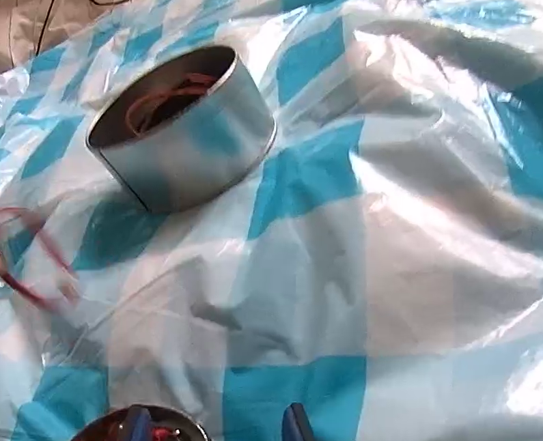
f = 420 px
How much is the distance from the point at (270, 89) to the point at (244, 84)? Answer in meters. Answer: 0.055 m.
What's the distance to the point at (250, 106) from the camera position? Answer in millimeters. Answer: 216 mm.
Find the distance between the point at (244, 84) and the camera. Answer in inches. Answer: 8.3 in.
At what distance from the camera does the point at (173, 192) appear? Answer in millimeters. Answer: 215 mm.
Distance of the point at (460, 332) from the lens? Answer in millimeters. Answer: 110 mm.
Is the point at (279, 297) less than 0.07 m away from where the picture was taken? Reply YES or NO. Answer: NO.
